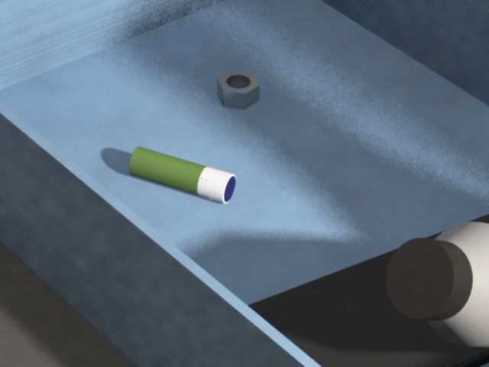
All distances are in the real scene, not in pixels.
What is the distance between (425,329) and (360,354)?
0.03m

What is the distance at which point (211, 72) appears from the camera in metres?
0.89

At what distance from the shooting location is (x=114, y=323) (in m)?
0.72

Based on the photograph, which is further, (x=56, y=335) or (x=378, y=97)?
(x=378, y=97)

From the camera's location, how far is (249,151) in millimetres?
835

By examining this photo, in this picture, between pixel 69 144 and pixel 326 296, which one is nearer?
pixel 326 296

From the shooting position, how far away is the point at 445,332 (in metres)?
0.65

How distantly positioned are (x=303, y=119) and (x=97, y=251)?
0.19 metres

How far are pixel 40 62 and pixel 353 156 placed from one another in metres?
0.17

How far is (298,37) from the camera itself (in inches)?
36.20

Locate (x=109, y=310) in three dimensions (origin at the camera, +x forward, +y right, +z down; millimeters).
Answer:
(717, -57, 54)

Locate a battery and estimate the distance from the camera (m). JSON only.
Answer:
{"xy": [182, 174], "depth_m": 0.799}

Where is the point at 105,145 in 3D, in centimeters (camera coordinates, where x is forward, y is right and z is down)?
(83.5, -6.8, -1.9)

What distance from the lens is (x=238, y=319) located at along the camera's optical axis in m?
0.64

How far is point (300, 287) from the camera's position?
74.2 cm

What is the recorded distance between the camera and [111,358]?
0.72 metres

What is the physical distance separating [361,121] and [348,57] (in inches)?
2.31

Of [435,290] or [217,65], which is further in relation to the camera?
[217,65]
